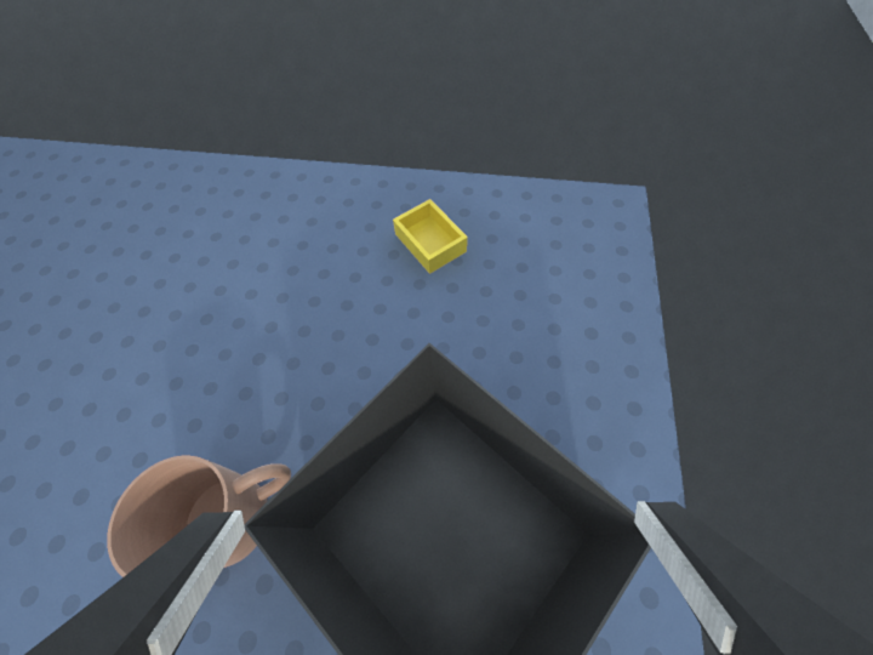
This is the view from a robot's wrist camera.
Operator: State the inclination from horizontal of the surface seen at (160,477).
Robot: ~88°.
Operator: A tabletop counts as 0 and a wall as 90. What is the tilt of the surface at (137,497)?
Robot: ~88°.
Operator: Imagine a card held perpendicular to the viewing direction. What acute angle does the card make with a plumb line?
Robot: ~62°.
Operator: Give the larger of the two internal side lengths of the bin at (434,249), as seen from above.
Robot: ~6.1cm.
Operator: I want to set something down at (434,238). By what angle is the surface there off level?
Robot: ~0°.
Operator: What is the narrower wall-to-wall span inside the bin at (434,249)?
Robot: ~4.2cm.
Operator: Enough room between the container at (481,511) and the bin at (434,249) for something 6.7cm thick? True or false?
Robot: True.
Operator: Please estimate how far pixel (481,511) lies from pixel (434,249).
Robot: ~27.2cm.
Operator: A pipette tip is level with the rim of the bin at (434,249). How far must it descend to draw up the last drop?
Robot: ~2.0cm.
